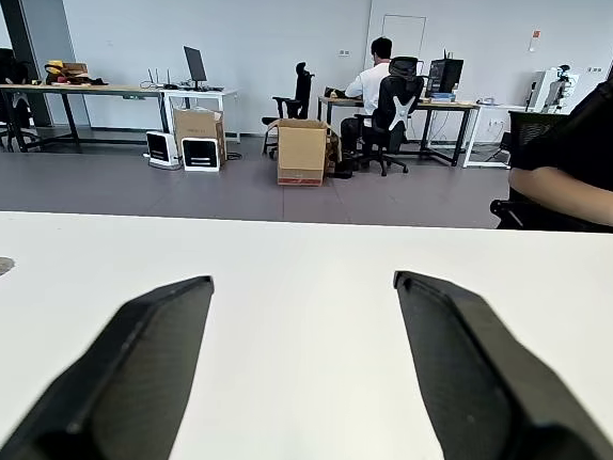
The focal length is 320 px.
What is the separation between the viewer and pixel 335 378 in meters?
0.20

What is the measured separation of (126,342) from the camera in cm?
6.0

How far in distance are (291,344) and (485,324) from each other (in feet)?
0.57

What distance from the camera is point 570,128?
0.64 meters

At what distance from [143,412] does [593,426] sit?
0.244ft

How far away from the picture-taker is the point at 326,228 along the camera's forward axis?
1.263 feet

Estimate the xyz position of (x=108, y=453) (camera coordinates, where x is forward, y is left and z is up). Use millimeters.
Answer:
(50, 31, -35)

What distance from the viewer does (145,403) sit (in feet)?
0.20

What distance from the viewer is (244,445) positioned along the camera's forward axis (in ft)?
0.52

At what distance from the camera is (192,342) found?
0.285 ft

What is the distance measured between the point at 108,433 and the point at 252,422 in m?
0.14

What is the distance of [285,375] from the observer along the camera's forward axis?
19.7 cm

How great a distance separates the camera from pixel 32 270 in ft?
0.95

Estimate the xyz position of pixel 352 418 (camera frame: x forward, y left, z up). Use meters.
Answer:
(0.173, -0.025, -0.104)

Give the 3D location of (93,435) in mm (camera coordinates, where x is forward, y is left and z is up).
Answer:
(48, 32, -31)
